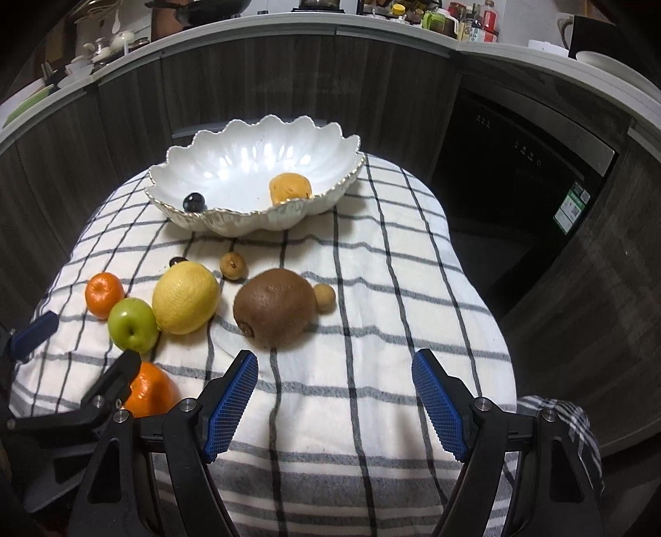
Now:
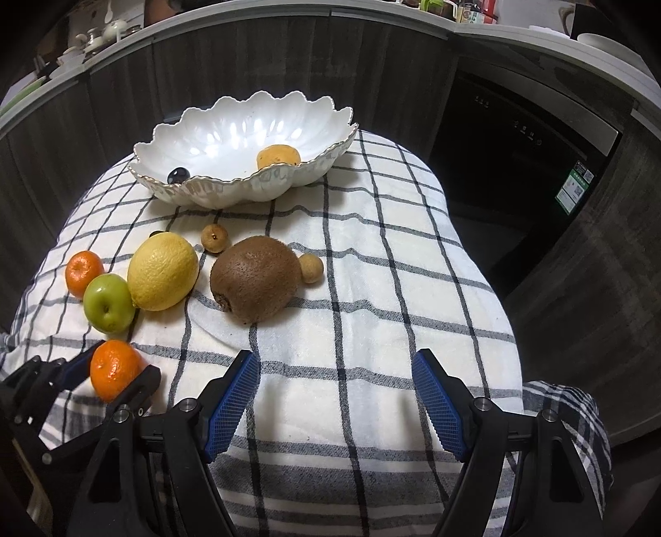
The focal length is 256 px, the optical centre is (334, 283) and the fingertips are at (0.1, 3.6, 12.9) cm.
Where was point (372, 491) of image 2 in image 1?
[380, 495]
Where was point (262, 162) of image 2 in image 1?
[276, 193]
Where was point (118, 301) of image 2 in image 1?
[144, 325]
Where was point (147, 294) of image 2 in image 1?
[174, 320]
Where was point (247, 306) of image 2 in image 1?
[270, 334]
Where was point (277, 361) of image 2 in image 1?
[296, 381]
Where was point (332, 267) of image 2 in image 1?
[343, 294]
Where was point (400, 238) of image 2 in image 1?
[405, 266]
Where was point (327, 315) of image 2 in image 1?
[339, 340]
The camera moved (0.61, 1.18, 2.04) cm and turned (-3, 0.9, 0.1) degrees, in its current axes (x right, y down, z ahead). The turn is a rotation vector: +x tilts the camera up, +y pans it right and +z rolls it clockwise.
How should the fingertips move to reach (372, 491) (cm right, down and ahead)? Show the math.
In image 1: (380, 495)
Lens distortion: too large to triangulate
Depth: about 11.4 cm
Right of the camera: about 2.3 cm
Down from the camera: about 12.4 cm
Offset = (right, down, depth) - fingertips = (2.3, 12.4, 11.4) - (0.1, 3.6, 12.9) = (2.2, 8.8, -1.5) cm
Is that point where the fingertips would close? no
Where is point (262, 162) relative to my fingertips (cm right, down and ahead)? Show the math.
In image 1: (276, 193)
Lens distortion: too large to triangulate
Depth: about 23.9 cm
Right of the camera: about -7.6 cm
Down from the camera: about -12.7 cm
Offset = (right, down, depth) - fingertips = (-7.6, -12.7, 23.9) - (0.1, 3.6, 12.9) = (-7.7, -16.3, 11.0) cm
Is that point where the fingertips would close? no
